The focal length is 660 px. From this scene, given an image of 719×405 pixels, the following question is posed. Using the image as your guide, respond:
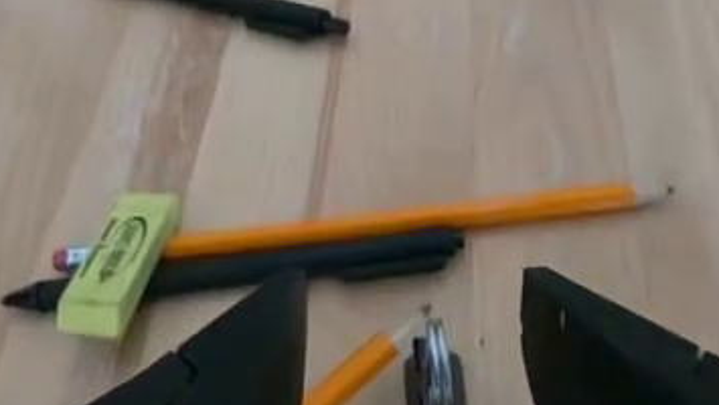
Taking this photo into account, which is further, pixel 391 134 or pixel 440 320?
pixel 391 134

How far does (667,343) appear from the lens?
75 millimetres

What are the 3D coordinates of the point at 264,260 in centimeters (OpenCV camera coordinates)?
(-2.8, 1.7, 19.1)

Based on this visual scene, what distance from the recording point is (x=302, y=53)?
0.799 ft

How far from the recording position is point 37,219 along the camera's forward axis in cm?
21.9

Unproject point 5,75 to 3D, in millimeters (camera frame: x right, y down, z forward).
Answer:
(-145, -52, 262)

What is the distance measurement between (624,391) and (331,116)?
16.6 centimetres

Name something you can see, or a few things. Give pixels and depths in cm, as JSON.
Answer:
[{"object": "small black clip", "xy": [436, 403], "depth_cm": 15.7}]

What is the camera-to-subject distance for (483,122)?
21.5 cm

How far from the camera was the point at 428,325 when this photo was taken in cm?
17.7

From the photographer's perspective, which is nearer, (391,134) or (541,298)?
(541,298)

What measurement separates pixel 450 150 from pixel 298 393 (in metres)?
0.128

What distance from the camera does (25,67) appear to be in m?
0.262

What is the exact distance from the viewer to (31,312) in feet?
0.656

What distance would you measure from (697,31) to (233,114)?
6.40 inches

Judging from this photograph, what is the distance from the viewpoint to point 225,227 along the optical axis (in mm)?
206

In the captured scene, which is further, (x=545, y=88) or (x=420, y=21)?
(x=420, y=21)

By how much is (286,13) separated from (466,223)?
112 mm
